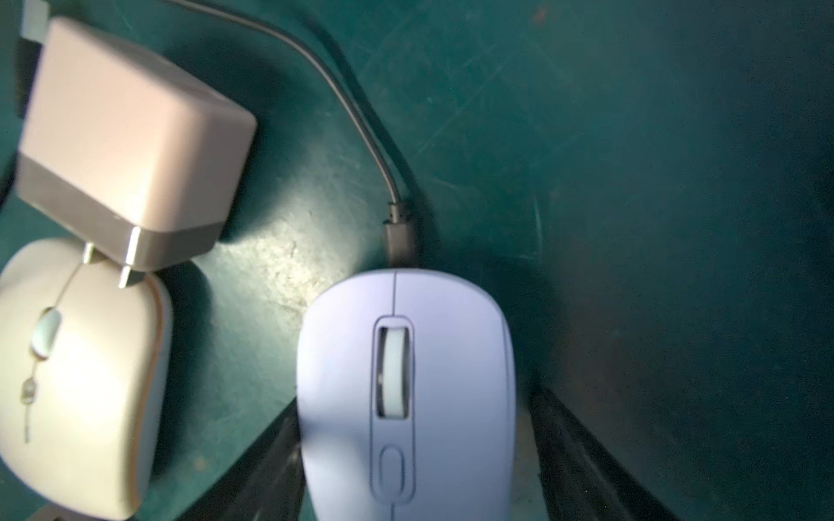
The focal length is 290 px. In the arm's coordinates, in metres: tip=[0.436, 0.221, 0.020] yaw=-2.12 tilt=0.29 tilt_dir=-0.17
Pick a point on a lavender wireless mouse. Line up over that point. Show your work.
Lavender wireless mouse: pixel (406, 384)
Where the gripper would land: (417, 415)
Offset right in the image ≈ -0.001 m
Offset up in the image ≈ 0.024 m
Image right, in the arm's axes = (cos(yaw), sin(yaw)) = (cos(-2.12), sin(-2.12)) = (-0.522, -0.853)
Image up, in the arm's axes = (-sin(yaw), cos(yaw)) = (0.853, -0.522)
Move = offset right · image right + offset up · image up = -0.001 · (-0.522, -0.853) + 0.024 · (0.853, -0.522) = (0.021, -0.012) m
New position = tip + move = (0.436, 0.221) + (0.021, -0.012) = (0.457, 0.209) m
Length of the move = √(0.021² + (-0.012)²) = 0.024 m
Already lined up (within 0.02 m)? 0.024 ≥ 0.02, so no
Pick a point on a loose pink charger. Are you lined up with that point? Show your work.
Loose pink charger: pixel (130, 139)
Where the gripper would land: (417, 415)
Offset right in the image ≈ -0.066 m
Offset up in the image ≈ 0.078 m
Image right, in the arm's axes = (cos(yaw), sin(yaw)) = (cos(-2.12), sin(-2.12)) = (-0.522, -0.853)
Image up, in the arm's axes = (-sin(yaw), cos(yaw)) = (0.853, -0.522)
Move = offset right · image right + offset up · image up = -0.066 · (-0.522, -0.853) + 0.078 · (0.853, -0.522) = (0.101, 0.016) m
New position = tip + move = (0.436, 0.221) + (0.101, 0.016) = (0.537, 0.237) m
Length of the move = √(0.101² + 0.016²) = 0.102 m
Lined up (within 0.02 m)? 0.102 ≥ 0.02, so no
